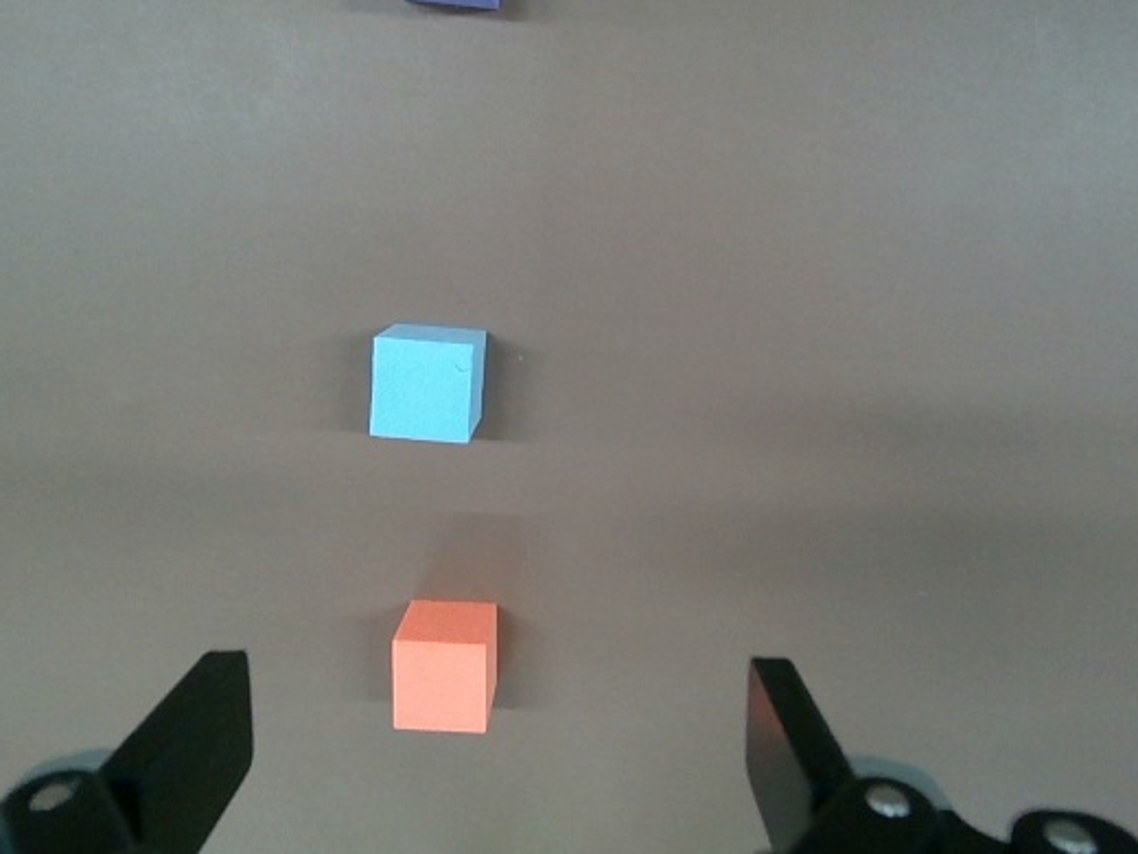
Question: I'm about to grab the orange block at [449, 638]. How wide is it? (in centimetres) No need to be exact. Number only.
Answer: 7

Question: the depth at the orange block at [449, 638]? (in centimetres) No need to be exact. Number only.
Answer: 55

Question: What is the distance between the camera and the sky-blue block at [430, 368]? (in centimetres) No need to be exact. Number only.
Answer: 49

